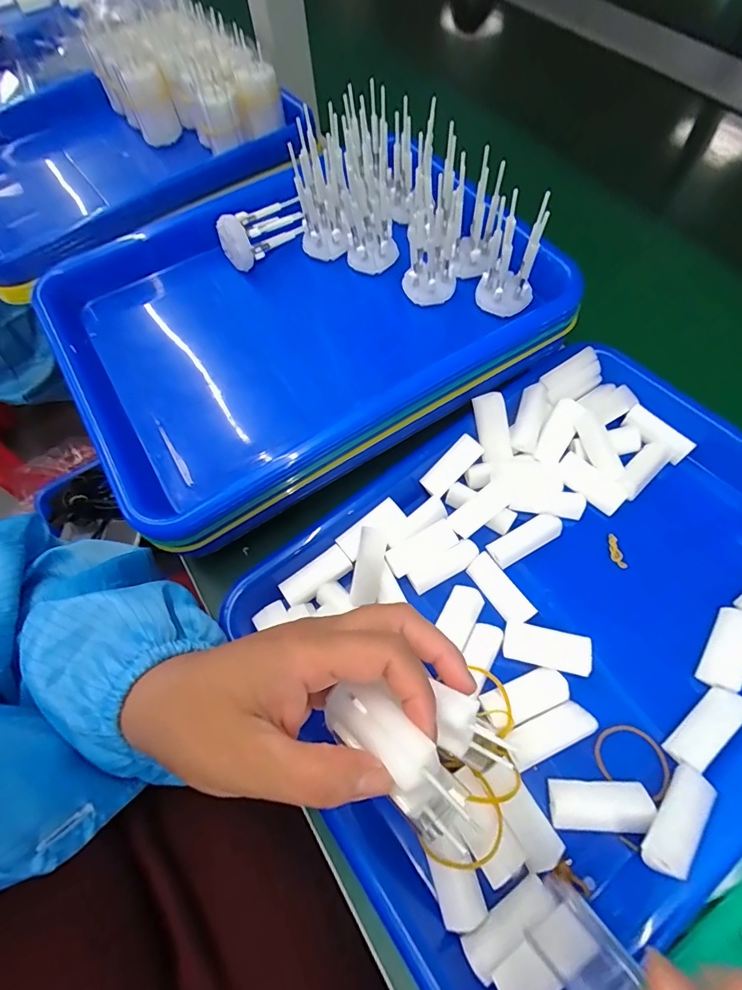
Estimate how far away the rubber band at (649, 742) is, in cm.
23.3
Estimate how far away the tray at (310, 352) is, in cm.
31.8
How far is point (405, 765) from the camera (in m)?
0.163
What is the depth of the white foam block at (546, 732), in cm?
23.4
